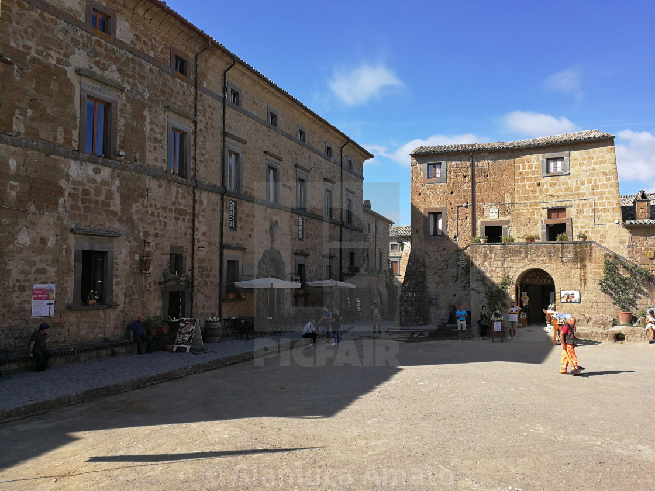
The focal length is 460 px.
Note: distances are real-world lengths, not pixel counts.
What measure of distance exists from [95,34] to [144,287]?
719cm

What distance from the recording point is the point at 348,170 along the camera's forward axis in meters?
28.7

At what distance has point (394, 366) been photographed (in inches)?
469

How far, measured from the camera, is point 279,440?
6.19 metres

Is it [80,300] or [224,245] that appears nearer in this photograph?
[80,300]

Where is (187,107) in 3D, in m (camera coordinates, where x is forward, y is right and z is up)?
(15.76, -4.80, 4.72)

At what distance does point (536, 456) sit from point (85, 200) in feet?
38.4

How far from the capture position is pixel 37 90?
11.1 m

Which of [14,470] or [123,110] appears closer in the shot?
[14,470]

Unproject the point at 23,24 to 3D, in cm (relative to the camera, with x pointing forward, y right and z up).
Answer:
(1083, -717, 521)

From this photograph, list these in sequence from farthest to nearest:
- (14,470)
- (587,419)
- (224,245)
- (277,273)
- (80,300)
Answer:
(277,273)
(224,245)
(80,300)
(587,419)
(14,470)

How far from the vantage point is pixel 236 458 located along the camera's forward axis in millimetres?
5520

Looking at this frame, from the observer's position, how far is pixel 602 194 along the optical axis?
22.1 m

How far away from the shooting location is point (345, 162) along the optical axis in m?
28.5

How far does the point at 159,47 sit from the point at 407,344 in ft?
43.2

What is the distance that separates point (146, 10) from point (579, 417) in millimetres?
15275

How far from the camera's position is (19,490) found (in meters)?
4.68

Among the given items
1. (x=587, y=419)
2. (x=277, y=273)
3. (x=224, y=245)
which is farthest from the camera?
(x=277, y=273)

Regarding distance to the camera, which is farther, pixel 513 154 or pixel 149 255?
pixel 513 154

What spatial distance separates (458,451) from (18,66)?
12196 millimetres

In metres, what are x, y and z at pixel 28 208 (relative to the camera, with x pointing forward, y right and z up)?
(10.86, -7.06, 0.86)

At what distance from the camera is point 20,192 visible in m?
10.7

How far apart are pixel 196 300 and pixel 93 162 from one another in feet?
18.6
